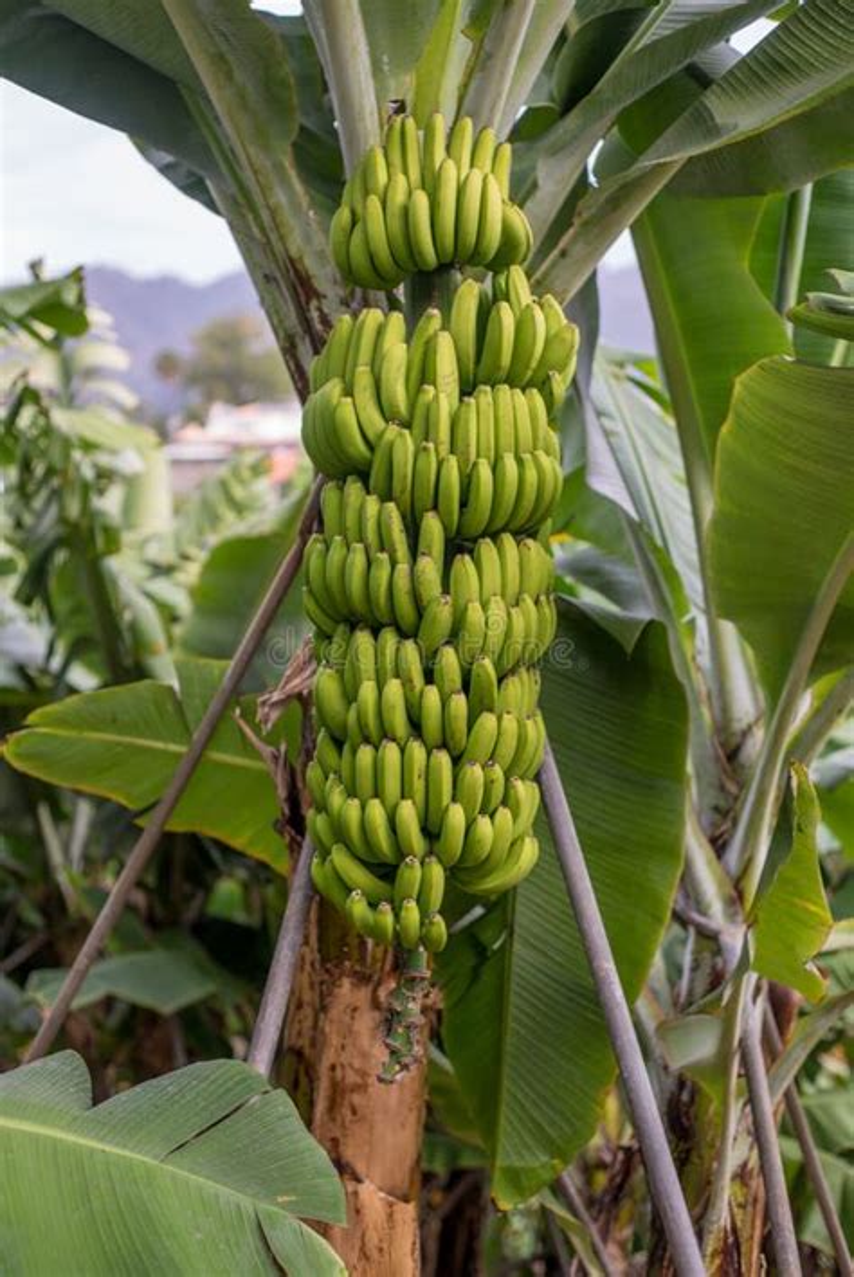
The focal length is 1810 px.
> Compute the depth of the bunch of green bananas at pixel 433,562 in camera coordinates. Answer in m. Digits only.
2.096
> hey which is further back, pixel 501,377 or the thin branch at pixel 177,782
thin branch at pixel 177,782
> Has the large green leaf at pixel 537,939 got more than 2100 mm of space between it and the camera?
Yes
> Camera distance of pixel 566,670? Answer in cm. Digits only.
266.9
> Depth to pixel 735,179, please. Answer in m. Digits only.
2.494
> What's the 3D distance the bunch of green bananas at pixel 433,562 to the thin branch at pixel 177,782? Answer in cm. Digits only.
59.9
